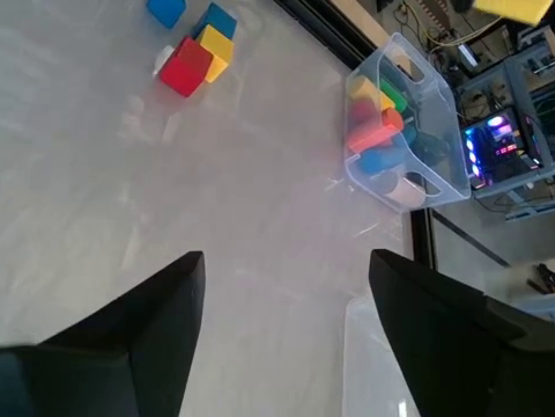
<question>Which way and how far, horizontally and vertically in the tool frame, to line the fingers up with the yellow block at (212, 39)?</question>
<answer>left 5 centimeters / up 8 centimeters</answer>
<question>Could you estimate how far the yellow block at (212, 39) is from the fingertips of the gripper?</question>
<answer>about 27 centimeters</answer>
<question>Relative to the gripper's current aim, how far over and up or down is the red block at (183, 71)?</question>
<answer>left 7 centimeters / up 5 centimeters</answer>
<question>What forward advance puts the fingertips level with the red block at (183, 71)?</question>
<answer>about 23 centimeters</answer>
